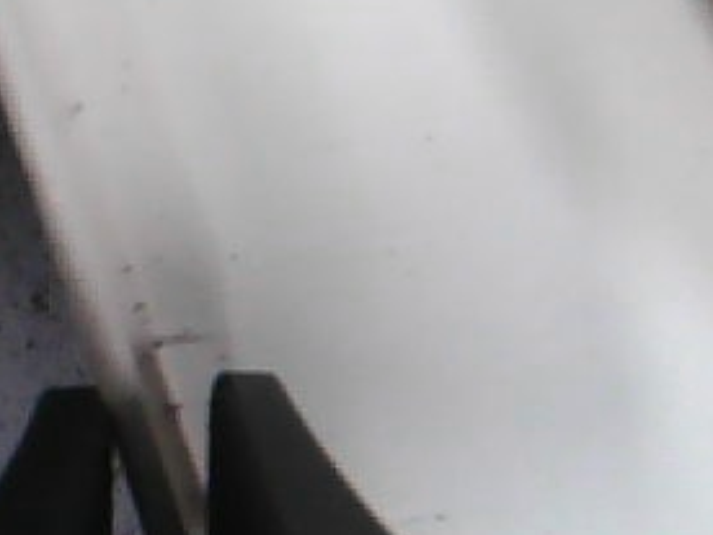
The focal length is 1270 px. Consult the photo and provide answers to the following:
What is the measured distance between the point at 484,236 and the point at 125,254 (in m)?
0.040

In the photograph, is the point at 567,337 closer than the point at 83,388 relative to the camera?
No

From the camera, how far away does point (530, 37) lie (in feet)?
0.471

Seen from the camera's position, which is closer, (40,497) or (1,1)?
(40,497)

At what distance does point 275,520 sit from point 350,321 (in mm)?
48

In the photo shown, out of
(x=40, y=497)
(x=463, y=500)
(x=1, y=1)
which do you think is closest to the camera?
(x=40, y=497)

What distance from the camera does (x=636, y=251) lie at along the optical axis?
0.152 m

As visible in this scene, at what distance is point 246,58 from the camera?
0.432 ft

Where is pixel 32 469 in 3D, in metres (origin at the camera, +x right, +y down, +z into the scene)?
(-0.024, 0.015, 0.094)

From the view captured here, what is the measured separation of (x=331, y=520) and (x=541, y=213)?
0.207 feet

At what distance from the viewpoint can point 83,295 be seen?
0.428ft

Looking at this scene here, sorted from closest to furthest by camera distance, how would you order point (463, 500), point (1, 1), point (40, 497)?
point (40, 497), point (1, 1), point (463, 500)

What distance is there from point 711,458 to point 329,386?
0.049 meters

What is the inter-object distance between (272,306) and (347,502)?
42 mm

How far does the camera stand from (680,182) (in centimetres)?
15.4

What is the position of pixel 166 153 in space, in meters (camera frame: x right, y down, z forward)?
(-0.019, -0.012, 0.129)

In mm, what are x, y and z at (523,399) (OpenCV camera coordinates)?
(18, 14, 147)

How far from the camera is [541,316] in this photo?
14.7 centimetres

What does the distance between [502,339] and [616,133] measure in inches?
1.06

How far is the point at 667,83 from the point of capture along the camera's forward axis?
0.151m

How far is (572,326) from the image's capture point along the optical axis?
0.489ft

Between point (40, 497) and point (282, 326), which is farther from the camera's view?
point (282, 326)

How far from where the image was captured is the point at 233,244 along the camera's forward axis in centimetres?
13.2
